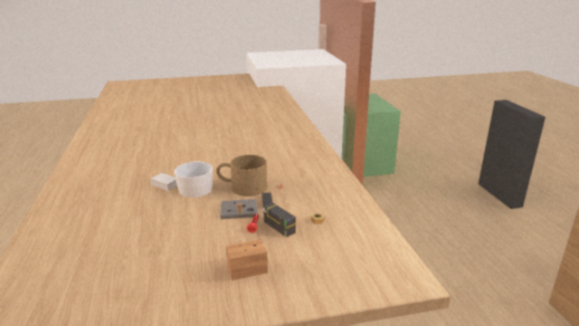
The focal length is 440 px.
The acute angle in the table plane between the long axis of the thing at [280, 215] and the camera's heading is 39°.
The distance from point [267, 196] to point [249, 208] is 6 cm.
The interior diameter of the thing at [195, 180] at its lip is 9 cm.
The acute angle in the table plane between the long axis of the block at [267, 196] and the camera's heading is 6°.
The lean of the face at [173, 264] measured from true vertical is 90°.
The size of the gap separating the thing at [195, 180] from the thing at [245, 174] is 1 cm.
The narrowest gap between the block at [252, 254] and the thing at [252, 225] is 9 cm.
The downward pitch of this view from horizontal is 25°.
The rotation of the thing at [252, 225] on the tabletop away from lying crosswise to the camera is 81°.
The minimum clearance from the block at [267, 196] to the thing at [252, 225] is 5 cm.
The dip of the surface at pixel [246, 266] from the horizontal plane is 90°.
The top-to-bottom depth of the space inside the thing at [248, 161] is 7 cm.
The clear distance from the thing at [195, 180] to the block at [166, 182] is 1 cm.
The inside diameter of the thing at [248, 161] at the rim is 9 cm.
